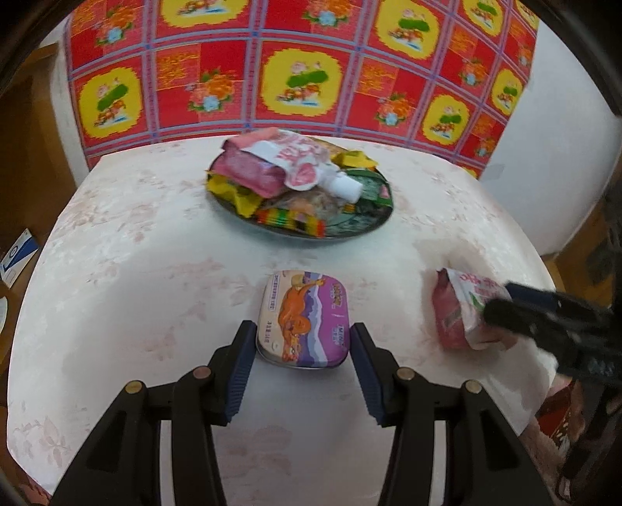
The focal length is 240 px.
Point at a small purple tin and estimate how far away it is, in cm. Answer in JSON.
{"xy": [303, 318], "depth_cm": 12.0}
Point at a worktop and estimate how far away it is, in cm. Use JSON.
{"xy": [128, 249], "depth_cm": 15.1}
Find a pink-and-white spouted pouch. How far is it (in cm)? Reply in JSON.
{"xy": [287, 164], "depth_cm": 13.4}
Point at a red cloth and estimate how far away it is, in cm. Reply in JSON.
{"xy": [295, 65], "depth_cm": 24.7}
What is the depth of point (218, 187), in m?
0.166
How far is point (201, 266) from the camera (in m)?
0.153
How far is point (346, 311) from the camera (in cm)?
12.8
